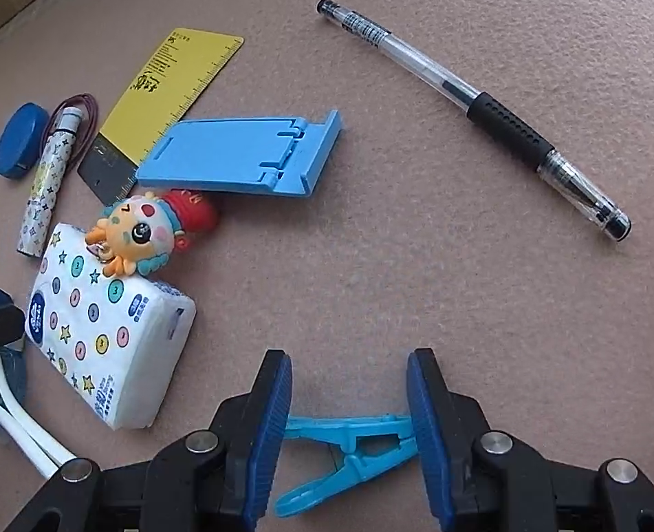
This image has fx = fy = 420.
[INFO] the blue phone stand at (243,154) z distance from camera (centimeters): 14.3
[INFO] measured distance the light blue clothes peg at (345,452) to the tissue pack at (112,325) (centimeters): 8.5
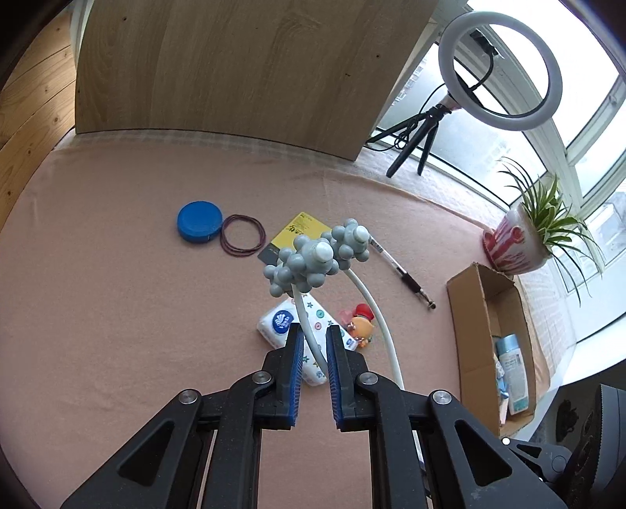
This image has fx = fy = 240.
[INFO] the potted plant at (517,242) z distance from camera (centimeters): 38.7
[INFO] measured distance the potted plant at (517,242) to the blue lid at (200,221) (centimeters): 58.3
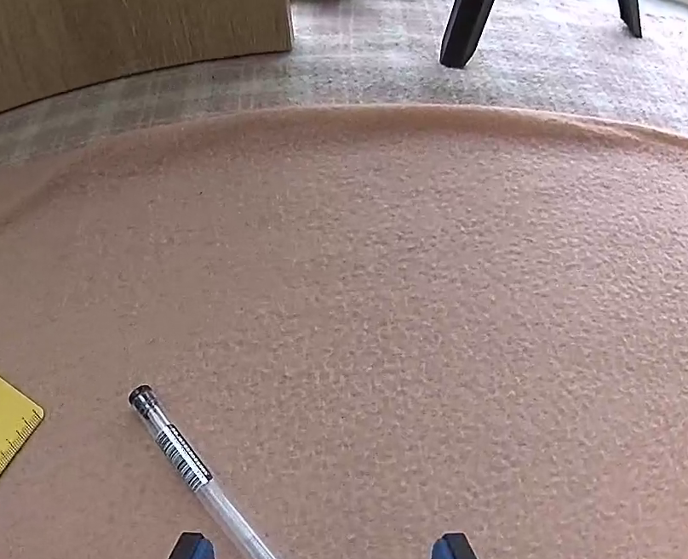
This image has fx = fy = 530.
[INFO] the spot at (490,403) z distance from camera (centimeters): 15.3
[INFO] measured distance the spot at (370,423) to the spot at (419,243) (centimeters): 6.6
